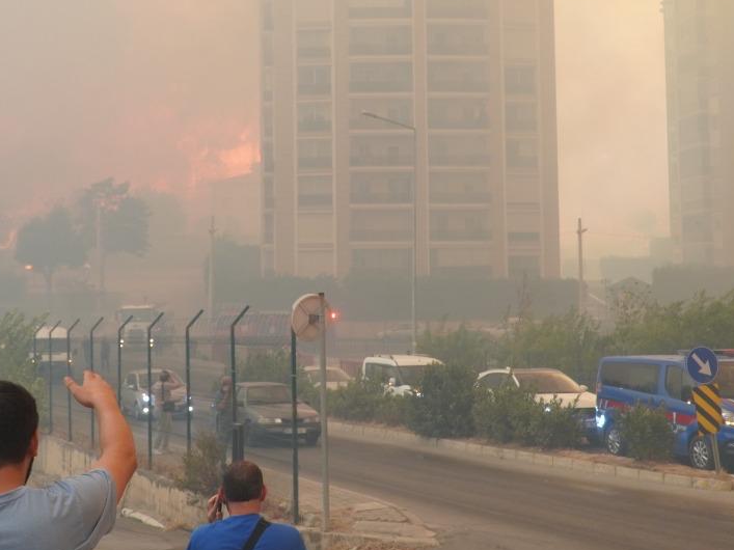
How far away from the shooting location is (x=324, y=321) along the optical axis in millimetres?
14408

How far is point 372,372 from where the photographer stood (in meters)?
37.2

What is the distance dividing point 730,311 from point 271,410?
1335 cm

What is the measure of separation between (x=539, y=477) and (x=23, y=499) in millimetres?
19817

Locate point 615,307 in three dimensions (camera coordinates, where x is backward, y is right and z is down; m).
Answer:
(-39.78, 8.43, 1.09)

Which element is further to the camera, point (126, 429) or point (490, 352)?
point (490, 352)

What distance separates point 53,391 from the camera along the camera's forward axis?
44.1m

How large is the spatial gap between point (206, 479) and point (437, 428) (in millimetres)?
12835

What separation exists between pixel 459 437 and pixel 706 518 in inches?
506

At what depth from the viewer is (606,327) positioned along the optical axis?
53.2m

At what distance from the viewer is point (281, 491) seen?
64.2 feet

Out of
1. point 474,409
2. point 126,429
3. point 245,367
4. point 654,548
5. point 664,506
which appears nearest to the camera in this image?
point 126,429

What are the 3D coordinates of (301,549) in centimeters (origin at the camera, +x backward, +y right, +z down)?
(-483, -28, 114)

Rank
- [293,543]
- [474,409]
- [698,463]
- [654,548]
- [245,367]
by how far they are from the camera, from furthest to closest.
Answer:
1. [245,367]
2. [474,409]
3. [698,463]
4. [654,548]
5. [293,543]

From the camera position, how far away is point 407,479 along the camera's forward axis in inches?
868

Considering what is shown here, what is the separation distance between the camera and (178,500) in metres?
18.6

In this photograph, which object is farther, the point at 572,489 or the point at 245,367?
the point at 245,367

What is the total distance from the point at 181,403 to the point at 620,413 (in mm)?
17195

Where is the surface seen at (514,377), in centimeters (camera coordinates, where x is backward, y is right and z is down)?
(-2951, 371, 258)

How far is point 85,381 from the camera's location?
12.4ft

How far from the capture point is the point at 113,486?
10.7 ft

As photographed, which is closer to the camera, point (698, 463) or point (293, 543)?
point (293, 543)

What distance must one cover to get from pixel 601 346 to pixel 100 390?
33.9 metres
